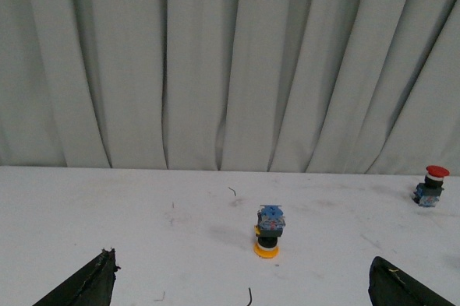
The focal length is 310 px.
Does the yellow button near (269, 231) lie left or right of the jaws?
For the yellow button near (269, 231), it's right.

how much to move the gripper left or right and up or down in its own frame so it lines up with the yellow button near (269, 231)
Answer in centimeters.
Move 7.6 centimeters to the right and 20.8 centimeters down.

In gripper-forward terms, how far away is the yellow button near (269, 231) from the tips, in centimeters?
It's 27.8 centimeters.

